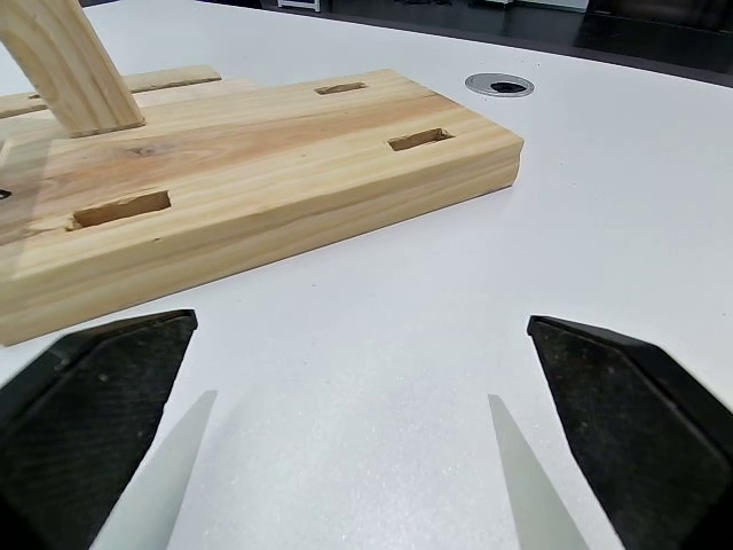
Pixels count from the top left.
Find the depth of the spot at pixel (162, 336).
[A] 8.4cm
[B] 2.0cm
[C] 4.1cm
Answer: A
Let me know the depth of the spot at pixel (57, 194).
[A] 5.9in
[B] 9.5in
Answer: A
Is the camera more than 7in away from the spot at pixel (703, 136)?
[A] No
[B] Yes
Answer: B
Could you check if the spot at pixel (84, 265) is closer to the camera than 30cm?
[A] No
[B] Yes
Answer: B
